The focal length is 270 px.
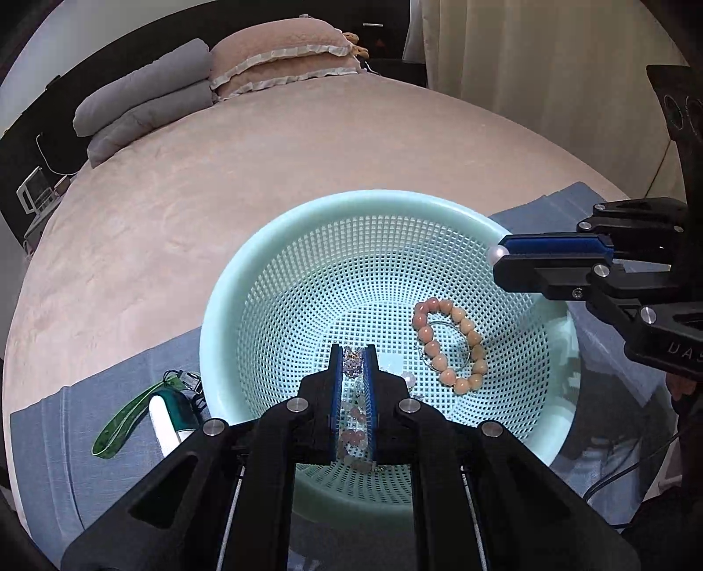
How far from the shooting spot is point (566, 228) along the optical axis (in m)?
0.278

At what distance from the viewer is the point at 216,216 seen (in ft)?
0.986

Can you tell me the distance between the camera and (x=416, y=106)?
0.585 meters

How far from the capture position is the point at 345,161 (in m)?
0.369

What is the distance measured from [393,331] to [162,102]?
1.151 m

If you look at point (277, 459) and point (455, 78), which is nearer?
point (277, 459)

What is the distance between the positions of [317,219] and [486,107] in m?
1.432

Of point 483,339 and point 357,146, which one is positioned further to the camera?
point 357,146

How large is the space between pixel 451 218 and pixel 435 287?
0.059 m

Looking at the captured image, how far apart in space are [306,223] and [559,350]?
0.175 m

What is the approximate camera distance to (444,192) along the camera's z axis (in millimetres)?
318

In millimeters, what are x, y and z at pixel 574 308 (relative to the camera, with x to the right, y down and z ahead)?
(235, 23, 212)

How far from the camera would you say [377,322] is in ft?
0.679

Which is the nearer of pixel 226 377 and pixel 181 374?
pixel 226 377

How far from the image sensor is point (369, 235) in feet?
0.665

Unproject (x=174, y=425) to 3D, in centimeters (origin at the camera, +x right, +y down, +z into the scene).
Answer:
(-11.4, 9.0, 13.1)

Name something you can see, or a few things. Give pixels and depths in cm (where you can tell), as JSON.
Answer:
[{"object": "pink bead bracelet", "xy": [448, 347]}, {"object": "pearl earring", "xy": [498, 254], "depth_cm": 10.7}, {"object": "mint green mesh basket", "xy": [246, 281]}, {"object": "blue-grey cloth", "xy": [66, 439]}, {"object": "green strap", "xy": [112, 438]}]

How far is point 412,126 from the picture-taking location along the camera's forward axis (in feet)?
1.540
